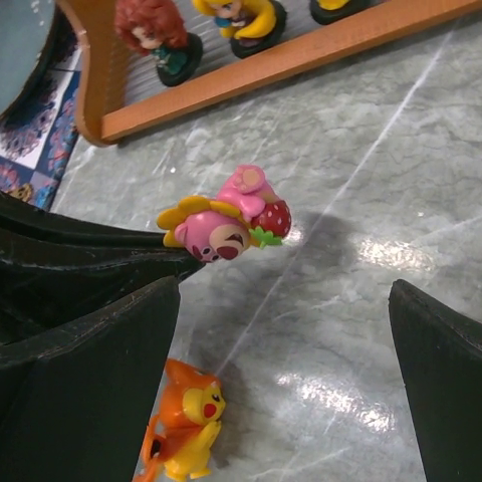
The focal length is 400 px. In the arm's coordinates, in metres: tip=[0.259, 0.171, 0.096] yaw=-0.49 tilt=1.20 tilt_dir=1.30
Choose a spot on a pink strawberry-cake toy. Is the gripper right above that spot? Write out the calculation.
Pink strawberry-cake toy: at (245, 216)
Where the gripper would land: (362, 307)
Offset right in the image ~ -0.032 m
Offset up in the image ~ 0.039 m
Image right, in the arm's axes = (cos(yaw), sin(yaw)) = (cos(-0.49), sin(-0.49)) = (0.882, -0.471)
Image up, in the arm's axes = (-sin(yaw), cos(yaw)) = (0.471, 0.882)
Move = offset right * image right + offset up * image up = -0.032 * (0.882, -0.471) + 0.039 * (0.471, 0.882) = (-0.010, 0.049) m
New position = tip + move = (0.259, 0.171) + (-0.010, 0.049) = (0.249, 0.220) m
Distance to move = sqrt((-0.010)**2 + 0.049**2) = 0.050 m
Lined up (within 0.02 m)? 0.050 >= 0.02, so no
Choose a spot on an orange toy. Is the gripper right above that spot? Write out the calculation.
Orange toy: at (192, 404)
Where the gripper would land: (362, 307)
Offset right in the image ~ -0.090 m
Offset up in the image ~ -0.054 m
Image right, in the arm's axes = (cos(yaw), sin(yaw)) = (cos(-0.49), sin(-0.49)) = (0.882, -0.471)
Image up, in the arm's axes = (-sin(yaw), cos(yaw)) = (0.471, 0.882)
Move = offset right * image right + offset up * image up = -0.090 * (0.882, -0.471) + (-0.054) * (0.471, 0.882) = (-0.105, -0.005) m
New position = tip + move = (0.259, 0.171) + (-0.105, -0.005) = (0.154, 0.166) m
Distance to move = sqrt((-0.105)**2 + (-0.005)**2) = 0.105 m
Lined up (within 0.02 m)? 0.105 >= 0.02, so no
